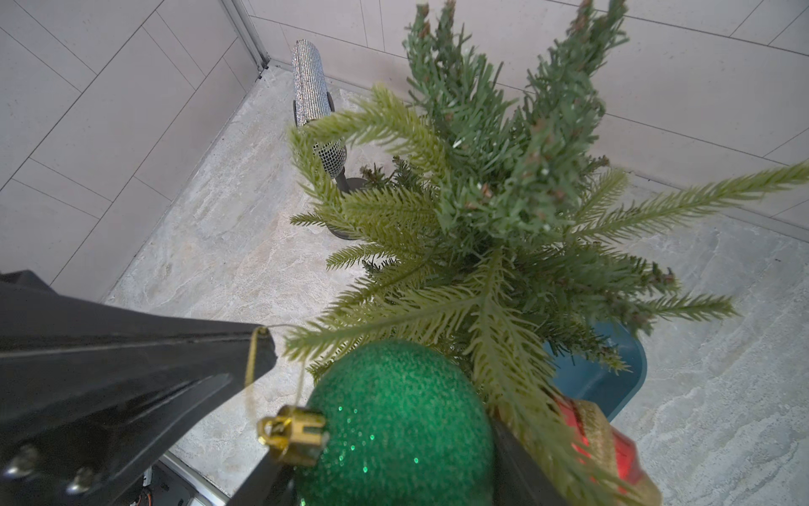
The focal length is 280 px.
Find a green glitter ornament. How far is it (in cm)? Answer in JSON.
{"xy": [408, 452], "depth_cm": 6.5}
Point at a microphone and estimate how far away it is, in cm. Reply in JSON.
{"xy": [313, 104], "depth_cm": 29.9}
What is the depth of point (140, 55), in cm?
49.1
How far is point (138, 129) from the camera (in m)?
0.529
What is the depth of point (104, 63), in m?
0.458
